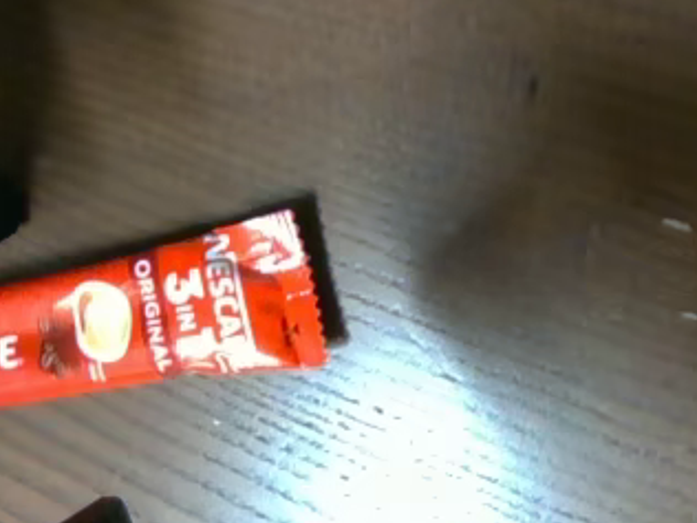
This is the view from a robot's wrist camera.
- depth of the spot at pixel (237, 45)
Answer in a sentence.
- From the viewpoint of this photo, the spot at pixel (237, 45) is 6.3 in away.
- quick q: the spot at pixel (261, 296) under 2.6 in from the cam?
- nope
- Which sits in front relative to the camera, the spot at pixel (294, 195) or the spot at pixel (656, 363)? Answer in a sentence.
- Between the spot at pixel (294, 195) and the spot at pixel (656, 363), the one that comes first in depth is the spot at pixel (656, 363).
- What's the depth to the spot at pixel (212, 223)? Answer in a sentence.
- The spot at pixel (212, 223) lies at roughly 6.5 in from the camera.
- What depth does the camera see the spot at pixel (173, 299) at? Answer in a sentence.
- The camera is separated from the spot at pixel (173, 299) by 6.4 in.
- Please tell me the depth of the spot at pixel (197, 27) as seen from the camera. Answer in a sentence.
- From where the picture was taken, the spot at pixel (197, 27) is about 6.4 in away.
